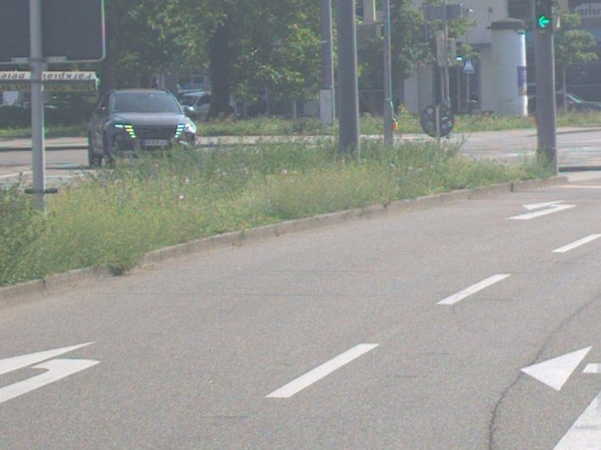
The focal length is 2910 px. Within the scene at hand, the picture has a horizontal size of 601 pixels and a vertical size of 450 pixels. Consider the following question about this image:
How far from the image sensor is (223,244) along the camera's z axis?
25507mm

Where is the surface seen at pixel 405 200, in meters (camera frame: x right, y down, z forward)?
(1.17, -0.27, 32.68)

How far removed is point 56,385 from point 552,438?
3.27 metres

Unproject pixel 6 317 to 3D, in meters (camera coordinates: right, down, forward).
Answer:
(-1.90, 0.60, 19.07)

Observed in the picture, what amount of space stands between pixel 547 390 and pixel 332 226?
1482cm

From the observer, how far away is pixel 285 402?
46.2 ft

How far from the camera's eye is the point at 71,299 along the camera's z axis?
20.6m

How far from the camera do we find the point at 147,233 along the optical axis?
23.1 meters

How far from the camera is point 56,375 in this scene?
1547 cm

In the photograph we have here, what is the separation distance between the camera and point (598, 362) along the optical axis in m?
16.1

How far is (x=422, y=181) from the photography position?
112ft

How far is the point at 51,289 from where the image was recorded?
20754mm

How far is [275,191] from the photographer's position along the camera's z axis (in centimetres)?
3011

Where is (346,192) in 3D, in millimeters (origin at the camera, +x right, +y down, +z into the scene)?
(478, -337, 30370)
